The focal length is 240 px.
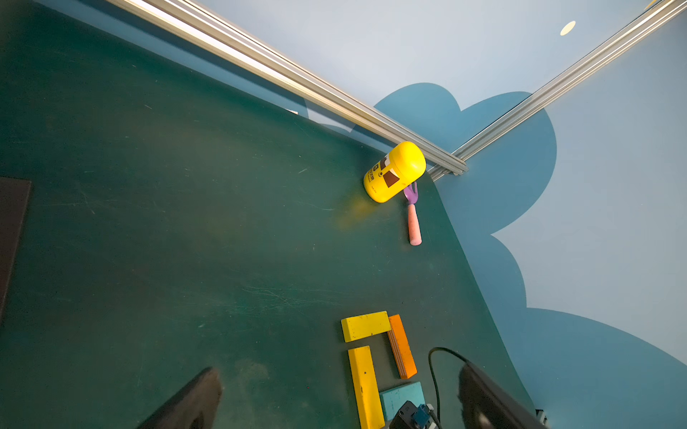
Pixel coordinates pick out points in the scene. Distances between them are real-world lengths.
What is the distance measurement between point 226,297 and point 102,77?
260 millimetres

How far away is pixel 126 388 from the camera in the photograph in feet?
0.60

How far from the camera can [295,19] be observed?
1.096 feet

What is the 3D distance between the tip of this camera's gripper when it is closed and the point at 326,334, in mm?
229

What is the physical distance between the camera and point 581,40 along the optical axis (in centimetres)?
49.3

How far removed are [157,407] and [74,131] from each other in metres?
0.24

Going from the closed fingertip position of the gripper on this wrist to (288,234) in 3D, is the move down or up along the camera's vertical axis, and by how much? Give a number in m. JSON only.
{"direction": "up", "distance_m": 0.042}

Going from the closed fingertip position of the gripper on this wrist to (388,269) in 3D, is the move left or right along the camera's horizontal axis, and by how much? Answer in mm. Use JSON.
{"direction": "right", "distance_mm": 88}

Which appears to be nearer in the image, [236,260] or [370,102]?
[236,260]

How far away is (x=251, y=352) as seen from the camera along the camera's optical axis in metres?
0.25

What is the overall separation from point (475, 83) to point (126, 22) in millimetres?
595

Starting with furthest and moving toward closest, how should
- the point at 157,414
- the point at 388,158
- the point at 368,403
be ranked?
the point at 388,158
the point at 368,403
the point at 157,414

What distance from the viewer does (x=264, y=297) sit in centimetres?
27.6

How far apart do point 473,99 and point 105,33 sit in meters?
0.65

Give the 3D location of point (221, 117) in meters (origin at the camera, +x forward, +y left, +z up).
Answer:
(0.337, 0.166, 0.145)

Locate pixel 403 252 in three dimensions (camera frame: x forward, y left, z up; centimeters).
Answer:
(49.4, -13.2, -4.7)

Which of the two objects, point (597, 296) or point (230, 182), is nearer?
point (230, 182)

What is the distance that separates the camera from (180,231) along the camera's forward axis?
0.25 metres

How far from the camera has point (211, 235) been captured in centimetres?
26.6

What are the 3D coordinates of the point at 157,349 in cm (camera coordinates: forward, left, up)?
(20.2, 15.3, -9.5)

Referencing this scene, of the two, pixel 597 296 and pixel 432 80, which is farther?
pixel 597 296

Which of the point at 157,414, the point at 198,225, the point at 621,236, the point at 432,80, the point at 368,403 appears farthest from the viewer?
the point at 621,236

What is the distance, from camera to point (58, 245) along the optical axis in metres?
0.19

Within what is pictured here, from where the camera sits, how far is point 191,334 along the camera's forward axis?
0.22 meters

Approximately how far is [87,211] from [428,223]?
1.995ft

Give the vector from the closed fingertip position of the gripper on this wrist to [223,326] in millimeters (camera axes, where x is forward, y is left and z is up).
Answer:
(144, 116, -41)

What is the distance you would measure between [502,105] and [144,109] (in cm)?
72.7
